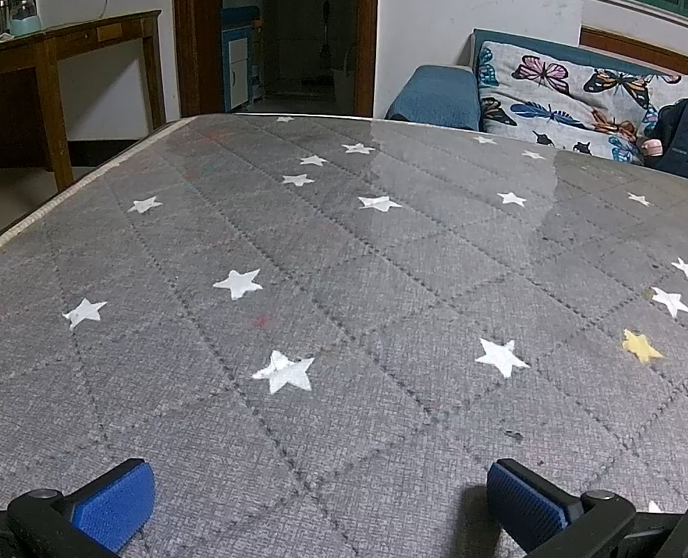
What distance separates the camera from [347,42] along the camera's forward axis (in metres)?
3.45

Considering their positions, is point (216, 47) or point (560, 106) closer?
point (560, 106)

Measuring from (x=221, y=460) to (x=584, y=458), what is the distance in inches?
4.82

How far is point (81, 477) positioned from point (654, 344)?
247 mm

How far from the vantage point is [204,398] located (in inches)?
6.97

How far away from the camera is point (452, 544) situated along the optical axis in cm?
13.0

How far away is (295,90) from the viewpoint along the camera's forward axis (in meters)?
3.49

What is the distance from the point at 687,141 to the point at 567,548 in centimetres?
154.0

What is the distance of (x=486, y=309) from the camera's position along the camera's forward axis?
231 millimetres

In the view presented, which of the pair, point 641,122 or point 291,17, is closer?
point 641,122

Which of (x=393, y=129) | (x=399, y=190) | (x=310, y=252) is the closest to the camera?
(x=310, y=252)

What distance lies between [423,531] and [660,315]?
185 millimetres

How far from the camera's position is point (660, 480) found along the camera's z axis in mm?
148

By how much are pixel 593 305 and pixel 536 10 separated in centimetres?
182.2

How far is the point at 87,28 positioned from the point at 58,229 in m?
1.64

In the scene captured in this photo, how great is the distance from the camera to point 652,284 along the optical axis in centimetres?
26.4

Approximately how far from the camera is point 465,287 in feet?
0.81

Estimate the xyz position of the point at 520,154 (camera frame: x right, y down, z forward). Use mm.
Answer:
(162, -117, 449)

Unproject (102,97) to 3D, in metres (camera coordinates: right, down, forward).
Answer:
(-1.109, -0.880, 2.132)

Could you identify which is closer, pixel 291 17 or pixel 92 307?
pixel 92 307

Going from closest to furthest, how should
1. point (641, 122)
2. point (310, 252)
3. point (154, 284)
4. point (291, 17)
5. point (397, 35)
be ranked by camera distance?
point (154, 284) → point (310, 252) → point (641, 122) → point (397, 35) → point (291, 17)

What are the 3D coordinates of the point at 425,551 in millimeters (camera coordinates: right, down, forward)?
(23, 75, 128)

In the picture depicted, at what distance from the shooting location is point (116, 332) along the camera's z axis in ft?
0.68
